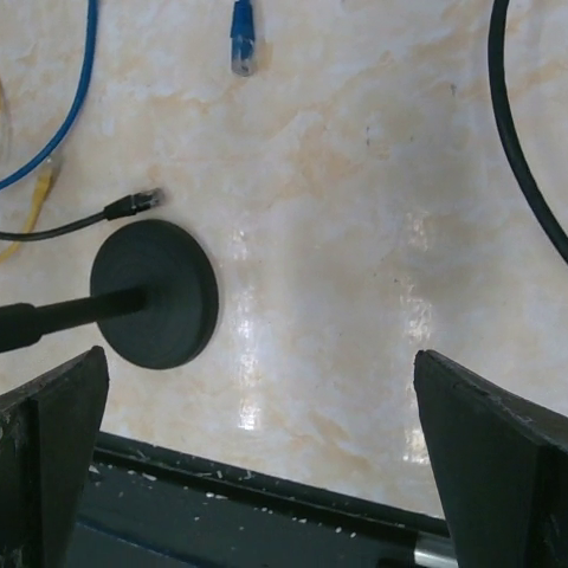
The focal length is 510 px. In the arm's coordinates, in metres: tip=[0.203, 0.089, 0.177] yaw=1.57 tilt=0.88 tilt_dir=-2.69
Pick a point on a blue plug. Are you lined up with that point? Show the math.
Blue plug: at (243, 30)
Where the gripper would land if it went straight down: (398, 297)
Error right in the image ≈ -0.095 m
Error up in the image ≈ 0.159 m
Image right, in the arm's axes = (cos(yaw), sin(yaw)) = (cos(1.57), sin(1.57)) = (0.001, 1.000)
Image up, in the arm's axes = (-sin(yaw), cos(yaw)) = (-1.000, 0.001)
Move = error right * image right + error up * image up = -0.095 * (0.001, 1.000) + 0.159 * (-1.000, 0.001) = (-0.159, -0.095) m
Goal = tip + move = (0.203, 0.089) + (-0.159, -0.095) = (0.044, -0.006) m
Distance to move = sqrt((-0.159)^2 + (-0.095)^2) = 0.185 m
Lined up (within 0.02 m)? 0.185 >= 0.02, so no
